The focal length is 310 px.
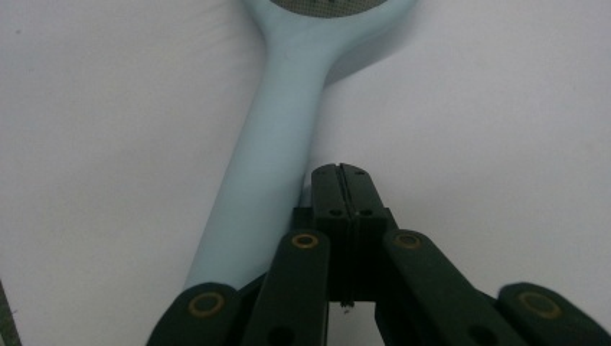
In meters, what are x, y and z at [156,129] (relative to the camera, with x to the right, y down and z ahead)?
(-0.056, -0.017, 0.117)

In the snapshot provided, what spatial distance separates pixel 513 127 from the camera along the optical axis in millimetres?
118

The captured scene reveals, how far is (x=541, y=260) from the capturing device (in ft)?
0.369

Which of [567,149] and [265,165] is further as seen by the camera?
[567,149]

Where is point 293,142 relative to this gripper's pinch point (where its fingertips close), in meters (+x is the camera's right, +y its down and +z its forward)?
(-0.014, -0.017, -0.014)

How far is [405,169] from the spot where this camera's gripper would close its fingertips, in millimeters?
29

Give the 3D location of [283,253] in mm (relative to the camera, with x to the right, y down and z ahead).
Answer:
(-5, 17, 65)

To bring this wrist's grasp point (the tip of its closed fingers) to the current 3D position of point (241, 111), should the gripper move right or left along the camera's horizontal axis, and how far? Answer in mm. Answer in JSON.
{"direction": "left", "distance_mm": 34}

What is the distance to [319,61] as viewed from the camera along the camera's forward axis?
10.4 centimetres

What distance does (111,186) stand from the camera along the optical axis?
0.115 m

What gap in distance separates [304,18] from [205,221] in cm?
7.8

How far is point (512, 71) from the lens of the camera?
0.121 m

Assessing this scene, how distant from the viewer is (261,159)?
0.097 m

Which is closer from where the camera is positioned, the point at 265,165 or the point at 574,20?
the point at 265,165

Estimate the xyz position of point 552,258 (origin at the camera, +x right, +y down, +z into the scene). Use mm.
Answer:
(89, 31, 112)

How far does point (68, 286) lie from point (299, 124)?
10.0 cm

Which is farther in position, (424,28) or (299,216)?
(424,28)

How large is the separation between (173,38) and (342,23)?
0.218 ft

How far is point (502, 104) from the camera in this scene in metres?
0.120

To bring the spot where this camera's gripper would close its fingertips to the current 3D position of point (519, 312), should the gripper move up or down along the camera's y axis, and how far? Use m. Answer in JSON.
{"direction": "down", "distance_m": 0.016}

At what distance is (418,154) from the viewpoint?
0.383ft

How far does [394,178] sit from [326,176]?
1.47 inches

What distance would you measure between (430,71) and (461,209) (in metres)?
0.054

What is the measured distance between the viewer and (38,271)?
0.111 meters

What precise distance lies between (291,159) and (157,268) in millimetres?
63
